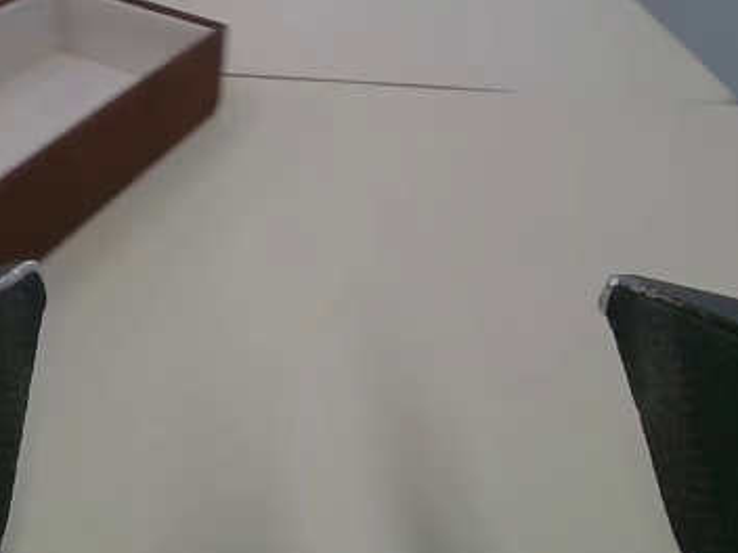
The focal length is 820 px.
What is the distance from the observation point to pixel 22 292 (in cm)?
9.0

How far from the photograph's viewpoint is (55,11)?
0.912 ft

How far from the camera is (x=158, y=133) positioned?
0.25 meters

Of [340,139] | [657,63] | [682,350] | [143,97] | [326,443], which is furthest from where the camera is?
[657,63]

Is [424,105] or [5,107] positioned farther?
[424,105]

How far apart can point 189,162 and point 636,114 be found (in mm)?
176

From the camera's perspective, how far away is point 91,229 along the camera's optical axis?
0.726 ft

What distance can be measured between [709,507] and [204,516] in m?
0.10

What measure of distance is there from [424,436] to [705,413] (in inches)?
3.89

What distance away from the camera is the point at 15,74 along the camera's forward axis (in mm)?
270

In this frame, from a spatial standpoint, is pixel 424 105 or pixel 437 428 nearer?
pixel 437 428

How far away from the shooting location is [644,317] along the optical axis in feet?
0.33

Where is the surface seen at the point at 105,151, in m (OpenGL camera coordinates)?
(-0.074, 0.035, -0.221)

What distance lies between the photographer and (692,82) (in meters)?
0.36

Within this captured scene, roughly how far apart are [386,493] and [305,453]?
0.061ft

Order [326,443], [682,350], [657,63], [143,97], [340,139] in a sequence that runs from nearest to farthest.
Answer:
[682,350] → [326,443] → [143,97] → [340,139] → [657,63]

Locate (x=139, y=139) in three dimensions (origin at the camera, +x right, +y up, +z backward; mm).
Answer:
(-68, 41, -235)

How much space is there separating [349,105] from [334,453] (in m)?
0.16

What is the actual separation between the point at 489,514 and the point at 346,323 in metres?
0.06

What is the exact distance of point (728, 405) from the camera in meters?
0.08

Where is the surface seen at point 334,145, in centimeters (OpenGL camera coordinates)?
(-1.2, 4.4, -27.4)

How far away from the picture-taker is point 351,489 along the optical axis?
0.554ft

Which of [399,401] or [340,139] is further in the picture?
[340,139]
